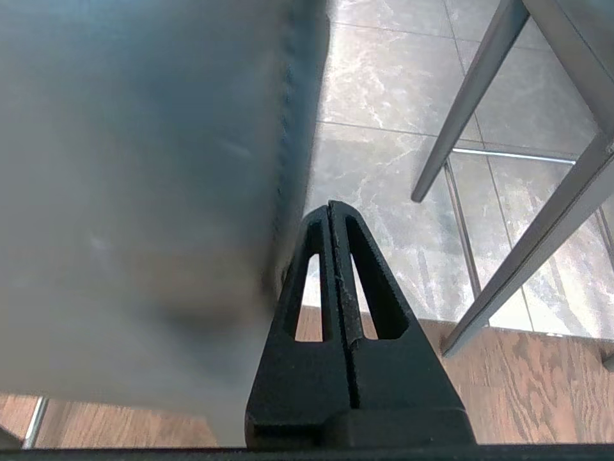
Operator: Check whether the distance from the camera to the spot at column 384, row 186 exceeds 70 cm.
Robot: yes
Operator: Check whether the distance from the camera to the spot at column 444, row 212 exceeds 150 cm.
Robot: no
Operator: Check whether the distance from the camera to the spot at column 478, row 145 exceeds 200 cm.
Robot: no
Operator: Check whether the distance from the camera to the spot at column 582, row 48 exceeds 30 cm.
Robot: yes
